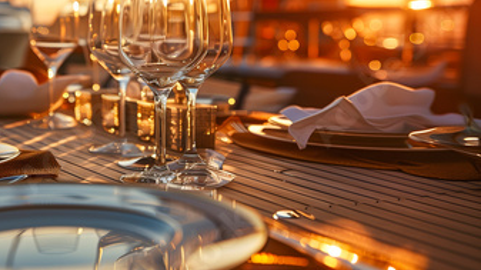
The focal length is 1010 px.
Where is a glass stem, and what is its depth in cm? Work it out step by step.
Pixel: (160, 127)
Endpoints: (160, 90), (160, 167)
Apparent span = 167 − 90 = 77 px
True span ≈ 7.1 cm
Distance = focal length × true span / apparent span = 1010 × 7.1 / 77 = 93.1 cm
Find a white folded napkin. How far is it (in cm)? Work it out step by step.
Pixel: (371, 113)
Endpoints: (286, 116), (463, 116)
Apparent span = 463 − 286 = 177 px
True span ≈ 20.0 cm
Distance = focal length × true span / apparent span = 1010 × 20.0 / 177 = 114.1 cm
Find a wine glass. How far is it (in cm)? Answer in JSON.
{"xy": [161, 27], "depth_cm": 91.8}
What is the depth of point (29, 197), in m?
0.739
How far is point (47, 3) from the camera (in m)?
1.444
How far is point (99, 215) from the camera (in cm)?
72.9
